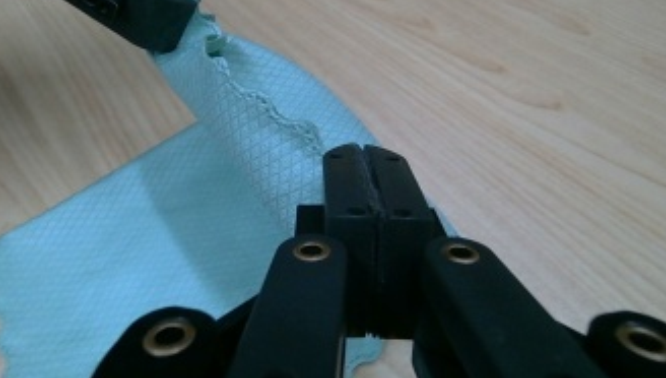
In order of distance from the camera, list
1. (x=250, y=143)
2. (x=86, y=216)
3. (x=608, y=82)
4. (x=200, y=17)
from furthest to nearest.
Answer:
(x=608, y=82)
(x=86, y=216)
(x=200, y=17)
(x=250, y=143)

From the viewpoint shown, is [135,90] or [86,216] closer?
[86,216]

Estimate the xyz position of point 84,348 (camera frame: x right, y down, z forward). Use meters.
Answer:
(-0.085, 0.055, 0.151)

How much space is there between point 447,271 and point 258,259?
0.110m

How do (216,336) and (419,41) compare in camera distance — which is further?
(419,41)

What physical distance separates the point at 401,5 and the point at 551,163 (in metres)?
0.127

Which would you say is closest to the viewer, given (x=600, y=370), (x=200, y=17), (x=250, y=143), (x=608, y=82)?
(x=600, y=370)

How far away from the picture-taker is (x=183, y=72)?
0.142m

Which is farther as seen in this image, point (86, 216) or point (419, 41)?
point (419, 41)

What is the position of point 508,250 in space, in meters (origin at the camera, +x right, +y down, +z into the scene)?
(0.065, 0.023, 0.167)

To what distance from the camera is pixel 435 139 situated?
0.197 m

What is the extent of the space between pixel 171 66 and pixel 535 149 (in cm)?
15.2

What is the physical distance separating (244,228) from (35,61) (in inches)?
6.53

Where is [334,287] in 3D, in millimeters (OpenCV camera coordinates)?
(0, 14, 62)

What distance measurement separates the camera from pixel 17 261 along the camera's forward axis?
16.9cm

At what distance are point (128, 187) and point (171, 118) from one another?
4.1cm

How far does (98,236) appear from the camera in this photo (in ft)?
0.570

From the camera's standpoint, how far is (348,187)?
8.5 cm

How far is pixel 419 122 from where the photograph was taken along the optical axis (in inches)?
7.99

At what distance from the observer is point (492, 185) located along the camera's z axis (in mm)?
183

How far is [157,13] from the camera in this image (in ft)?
0.437

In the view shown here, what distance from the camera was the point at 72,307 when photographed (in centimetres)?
15.9
